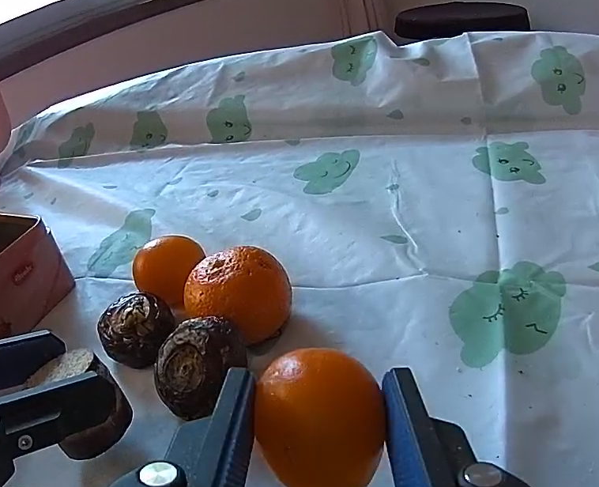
Input: Compute the depth of pixel [24, 217] in camera coordinates. In cm, please. Round it. Tell me briefly.
Output: Roughly 27 cm from the viewpoint.
Input: Does pixel [293, 431] fall at a range of less than 20 cm from the camera?
Output: Yes.
Input: From the viewpoint of this shot, is pixel [299, 301] under 10 cm away?
Output: No.
